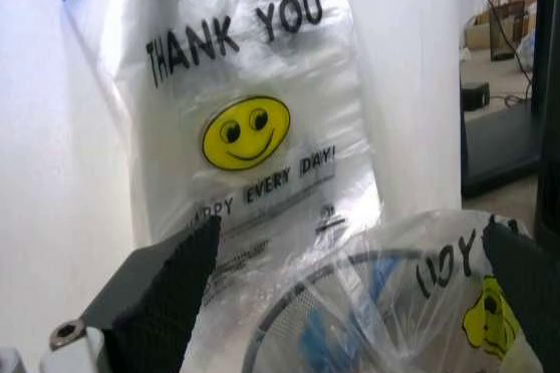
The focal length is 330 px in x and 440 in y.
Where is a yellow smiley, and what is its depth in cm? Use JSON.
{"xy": [244, 134], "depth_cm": 38.5}
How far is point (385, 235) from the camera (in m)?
0.351
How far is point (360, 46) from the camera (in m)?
0.526
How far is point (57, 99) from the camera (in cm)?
31.8
